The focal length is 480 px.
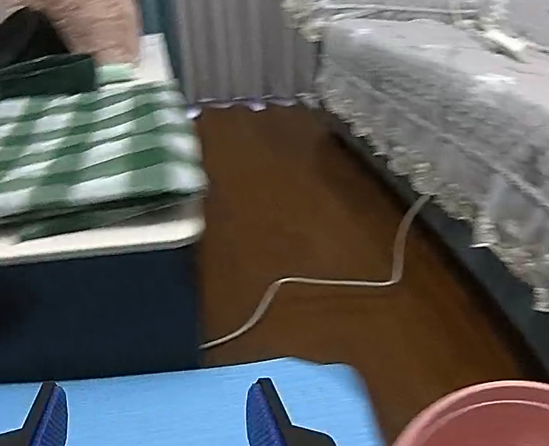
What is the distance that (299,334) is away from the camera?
0.785 meters

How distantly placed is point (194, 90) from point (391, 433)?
1762mm

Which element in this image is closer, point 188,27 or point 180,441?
point 180,441

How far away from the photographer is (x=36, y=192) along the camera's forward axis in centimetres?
25.2

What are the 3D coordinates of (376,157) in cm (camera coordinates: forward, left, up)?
(124.4, -27.3, 17.5)

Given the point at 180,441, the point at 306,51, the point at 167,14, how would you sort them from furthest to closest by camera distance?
1. the point at 306,51
2. the point at 167,14
3. the point at 180,441

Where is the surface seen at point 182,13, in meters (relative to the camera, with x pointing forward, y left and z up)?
(1.859, 0.342, 0.887)

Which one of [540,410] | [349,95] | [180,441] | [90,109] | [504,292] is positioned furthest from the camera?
[349,95]

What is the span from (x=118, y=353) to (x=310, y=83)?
6.645ft

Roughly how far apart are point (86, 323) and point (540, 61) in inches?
47.30

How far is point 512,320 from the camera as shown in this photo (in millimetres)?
736

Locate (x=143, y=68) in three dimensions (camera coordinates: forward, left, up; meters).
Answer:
(0.731, 0.200, 0.255)

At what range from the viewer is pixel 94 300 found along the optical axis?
10.14 inches

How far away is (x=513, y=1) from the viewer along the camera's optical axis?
140.7 centimetres

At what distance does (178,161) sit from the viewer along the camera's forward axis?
285 millimetres

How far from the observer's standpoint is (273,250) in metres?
1.022

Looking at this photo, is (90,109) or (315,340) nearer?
(90,109)

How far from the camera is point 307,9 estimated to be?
5.019ft

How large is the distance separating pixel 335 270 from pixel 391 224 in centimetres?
25.3

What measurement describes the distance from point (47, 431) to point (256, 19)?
209.3 cm

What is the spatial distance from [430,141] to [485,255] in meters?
0.266

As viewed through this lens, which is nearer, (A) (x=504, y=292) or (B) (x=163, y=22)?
(A) (x=504, y=292)

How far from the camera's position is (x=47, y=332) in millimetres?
259
